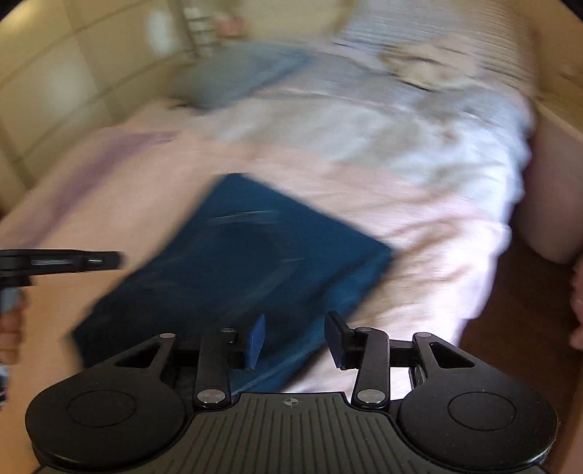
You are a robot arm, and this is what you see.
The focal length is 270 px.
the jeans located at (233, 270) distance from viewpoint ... 264 mm
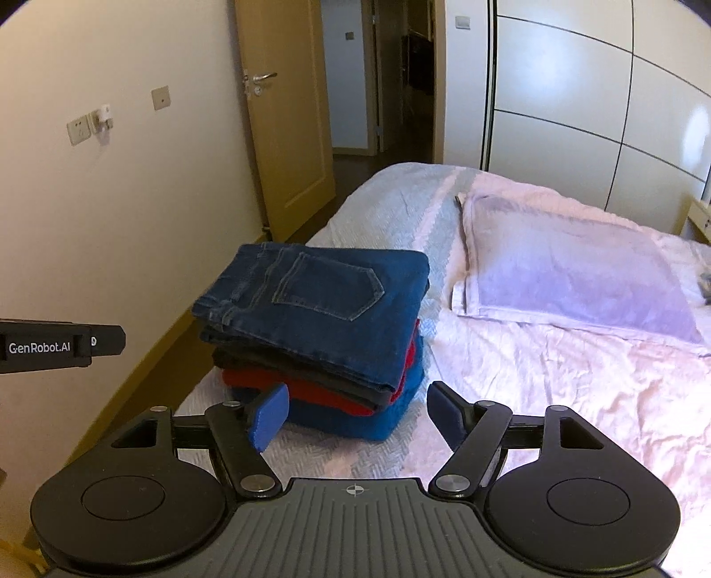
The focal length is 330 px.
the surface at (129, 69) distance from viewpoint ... 734 mm
